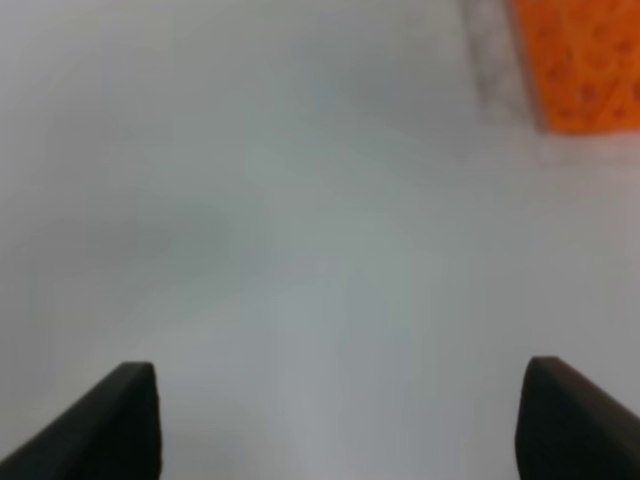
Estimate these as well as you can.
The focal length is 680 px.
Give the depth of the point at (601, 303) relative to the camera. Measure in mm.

377 millimeters

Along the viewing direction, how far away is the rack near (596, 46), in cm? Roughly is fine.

42 centimeters

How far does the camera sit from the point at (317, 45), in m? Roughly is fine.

0.46 meters

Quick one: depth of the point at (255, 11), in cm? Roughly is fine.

48 centimeters

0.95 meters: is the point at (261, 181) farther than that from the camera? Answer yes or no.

No

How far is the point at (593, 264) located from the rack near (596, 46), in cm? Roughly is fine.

13 centimeters

